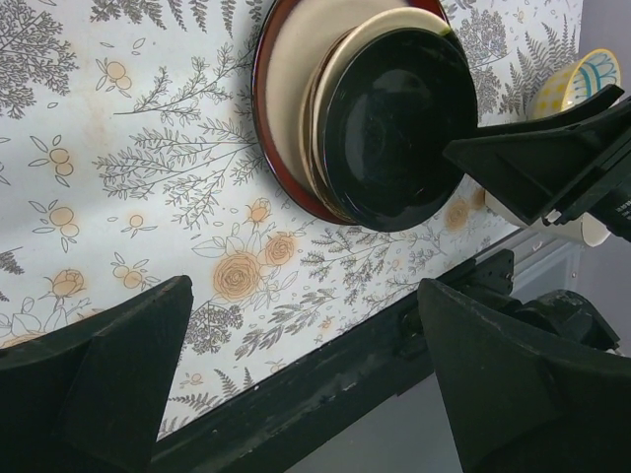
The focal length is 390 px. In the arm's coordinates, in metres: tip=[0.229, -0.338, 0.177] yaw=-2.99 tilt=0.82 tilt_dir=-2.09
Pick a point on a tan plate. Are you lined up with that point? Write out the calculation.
Tan plate: pixel (406, 17)
Going straight down, the gripper lands at: (185, 216)
Offset right in the picture ≈ 0.143 m
Offset up in the picture ≈ 0.135 m
Picture right, in the arm's axes = (cos(yaw), sin(yaw)) = (cos(-2.99), sin(-2.99)) = (-0.989, -0.151)
Picture up, in the arm's axes = (-sin(yaw), cos(yaw)) = (0.151, -0.989)
Move = offset right × picture right + offset up × picture up = 0.143 × (-0.989, -0.151) + 0.135 × (0.151, -0.989) = (-0.121, -0.155) m
Target = tip + move = (0.229, -0.338) + (-0.121, -0.155) = (0.108, -0.493) m
Distance to move = √((-0.121)² + (-0.155)²) = 0.197 m
Lined up (within 0.02 m)? 0.197 ≥ 0.02, so no
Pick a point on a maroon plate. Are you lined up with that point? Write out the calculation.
Maroon plate: pixel (301, 194)
Going straight down, the gripper lands at: (185, 216)
Offset right in the picture ≈ 0.081 m
Offset up in the picture ≈ 0.012 m
Picture right, in the arm's axes = (cos(yaw), sin(yaw)) = (cos(-2.99), sin(-2.99)) = (-0.989, -0.151)
Picture up, in the arm's axes = (-sin(yaw), cos(yaw)) = (0.151, -0.989)
Move = offset right × picture right + offset up × picture up = 0.081 × (-0.989, -0.151) + 0.012 × (0.151, -0.989) = (-0.078, -0.024) m
Target = tip + move = (0.229, -0.338) + (-0.078, -0.024) = (0.151, -0.362) m
Distance to move = √((-0.078)² + (-0.024)²) = 0.082 m
Lined up (within 0.02 m)? 0.082 ≥ 0.02, so no
